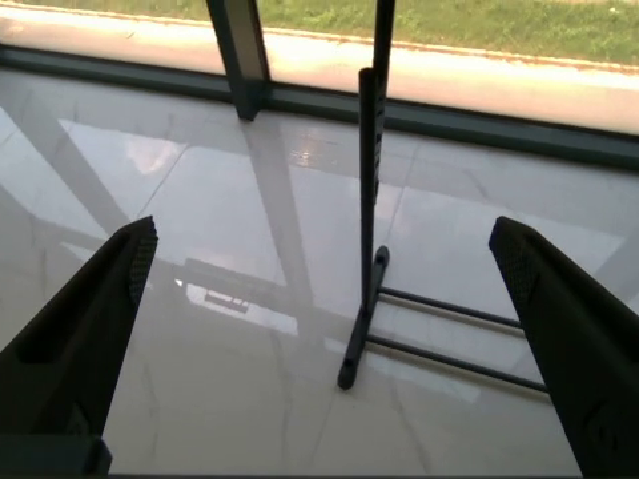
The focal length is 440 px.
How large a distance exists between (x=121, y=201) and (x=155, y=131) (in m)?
0.257

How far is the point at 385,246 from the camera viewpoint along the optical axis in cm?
103.7

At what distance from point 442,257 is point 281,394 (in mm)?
482

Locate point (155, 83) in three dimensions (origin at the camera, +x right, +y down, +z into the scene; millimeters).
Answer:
(-511, -486, 1318)

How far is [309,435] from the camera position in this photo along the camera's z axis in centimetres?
86.8

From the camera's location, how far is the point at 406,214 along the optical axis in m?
1.097

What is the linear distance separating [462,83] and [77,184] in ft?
3.560

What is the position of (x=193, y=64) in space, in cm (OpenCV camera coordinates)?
(-39.0, -54.2, 132.3)

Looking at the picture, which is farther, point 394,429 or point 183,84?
point 183,84

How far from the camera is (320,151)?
1.194 metres

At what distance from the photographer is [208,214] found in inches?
43.40

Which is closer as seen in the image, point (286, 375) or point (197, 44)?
point (286, 375)

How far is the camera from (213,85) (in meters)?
1.272

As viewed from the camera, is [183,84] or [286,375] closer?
[286,375]

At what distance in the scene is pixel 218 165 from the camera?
1.179 m

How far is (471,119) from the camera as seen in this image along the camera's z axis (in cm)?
118.4

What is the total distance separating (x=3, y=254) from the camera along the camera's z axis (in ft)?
3.440

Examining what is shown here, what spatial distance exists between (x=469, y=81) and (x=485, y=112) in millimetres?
92

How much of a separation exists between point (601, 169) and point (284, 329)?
0.874m

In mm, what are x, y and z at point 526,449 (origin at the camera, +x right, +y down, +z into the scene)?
(392, 400, 857)

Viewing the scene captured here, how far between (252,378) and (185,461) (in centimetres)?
20.2
